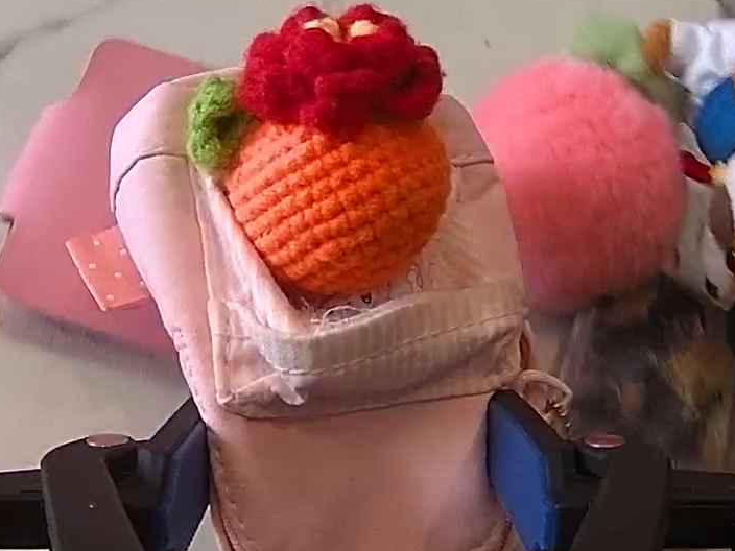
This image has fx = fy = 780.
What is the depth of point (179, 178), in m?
0.138
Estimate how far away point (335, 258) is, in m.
0.123
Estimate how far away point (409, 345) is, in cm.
12.6
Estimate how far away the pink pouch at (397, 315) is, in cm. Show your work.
Physical span ≈ 6.0 cm
Endpoints: (188, 383), (519, 277)
Span in the image = √((519 - 188)² + (383 - 277)²) = 348 px
Depth = focal length × physical span / span in the image = 780 × 6.0 / 348 = 13.4 cm
